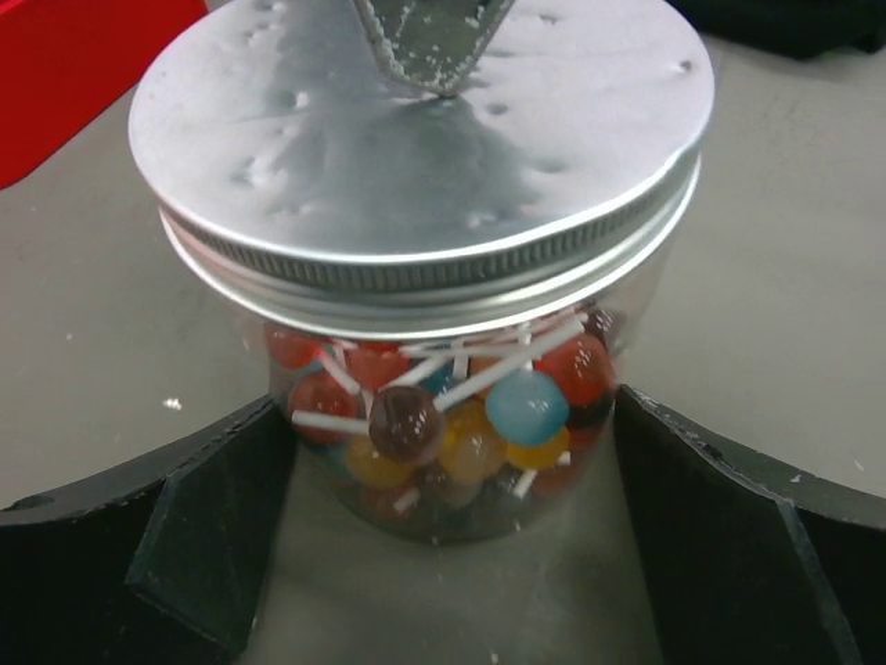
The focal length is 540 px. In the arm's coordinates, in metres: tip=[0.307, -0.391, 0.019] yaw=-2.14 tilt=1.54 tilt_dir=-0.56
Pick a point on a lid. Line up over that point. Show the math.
Lid: at (352, 204)
Spot straight below the gripper: (455, 415)
Offset right in the picture ≈ -0.004 m
Offset up in the picture ≈ -0.029 m (as if seen from straight overhead; perspective puts the point's pixel above the landing spot)
Picture right, in the arm's axes = (cos(yaw), sin(yaw)) = (cos(-2.14), sin(-2.14)) = (-0.539, -0.842)
Picture up, in the arm's axes = (-sin(yaw), cos(yaw)) = (0.842, -0.539)
Move = offset right * picture right + offset up * picture up = -0.004 * (-0.539, -0.842) + (-0.029) * (0.842, -0.539) = (-0.022, 0.019) m
New position = tip + move = (0.307, -0.391) + (-0.022, 0.019) = (0.285, -0.372) m
Length of the move = sqrt((-0.022)^2 + 0.019^2) = 0.029 m
Already lined up (within 0.02 m)? 0.029 >= 0.02, so no
